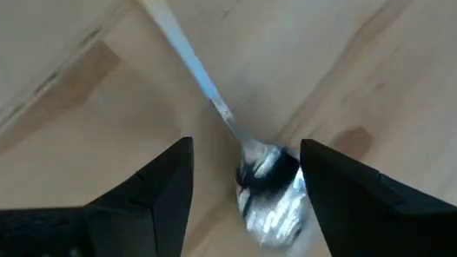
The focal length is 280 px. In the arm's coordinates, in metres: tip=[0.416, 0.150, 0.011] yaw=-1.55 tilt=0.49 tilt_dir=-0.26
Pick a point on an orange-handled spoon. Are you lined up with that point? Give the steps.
Orange-handled spoon: at (268, 181)
Spot straight below the gripper: (249, 147)
Gap right in the picture ≈ 0.008 m
Gap up in the picture ≈ -0.014 m
Picture right, in the arm's axes = (cos(yaw), sin(yaw)) = (cos(-1.55), sin(-1.55)) = (0.021, -1.000)
Picture up, in the arm's axes = (-sin(yaw), cos(yaw)) = (1.000, 0.021)
Move = gap right · picture right + gap up · picture up = 0.008 · (0.021, -1.000) + (-0.014) · (1.000, 0.021) = (-0.014, -0.008) m
Goal = tip + move = (0.416, 0.150) + (-0.014, -0.008) = (0.402, 0.142) m
Length of the move = √((-0.014)² + (-0.008)²) = 0.016 m
Lined up (within 0.02 m)? 0.016 < 0.02, so yes
